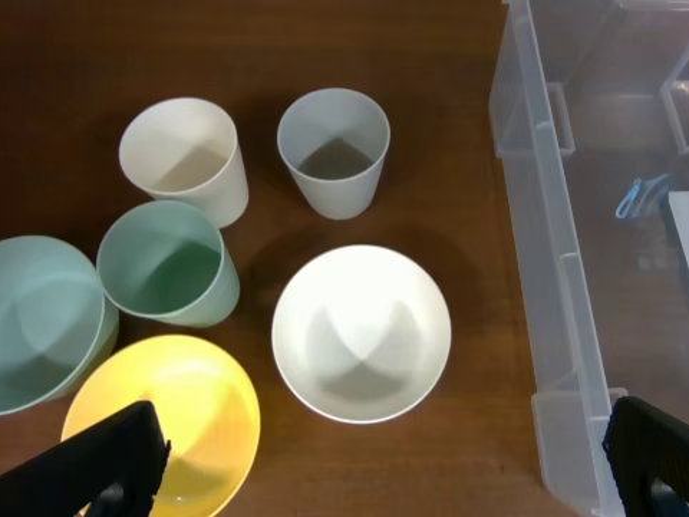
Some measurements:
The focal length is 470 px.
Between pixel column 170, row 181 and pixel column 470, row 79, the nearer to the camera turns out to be pixel column 170, row 181.
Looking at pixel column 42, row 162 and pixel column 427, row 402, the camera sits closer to pixel column 427, row 402.
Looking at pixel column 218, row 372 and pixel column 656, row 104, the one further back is pixel column 656, row 104.
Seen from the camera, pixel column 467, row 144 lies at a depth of 413 mm.
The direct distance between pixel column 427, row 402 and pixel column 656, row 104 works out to 357 mm.
